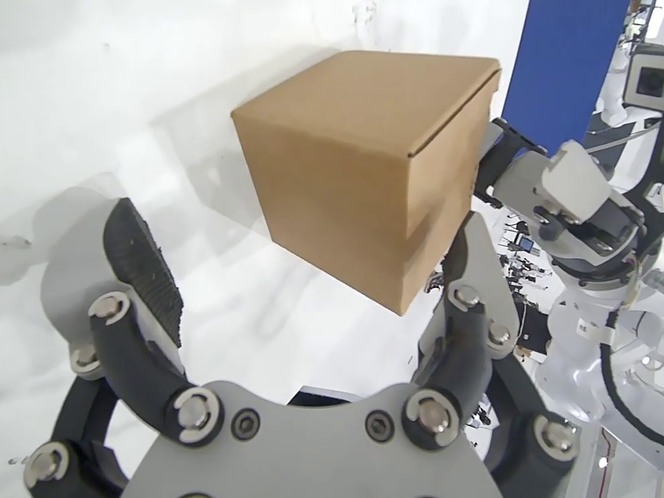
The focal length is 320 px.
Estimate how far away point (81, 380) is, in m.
0.08
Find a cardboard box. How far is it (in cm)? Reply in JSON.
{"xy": [362, 151], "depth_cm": 9.0}
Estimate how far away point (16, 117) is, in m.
0.08
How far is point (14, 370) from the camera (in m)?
0.10
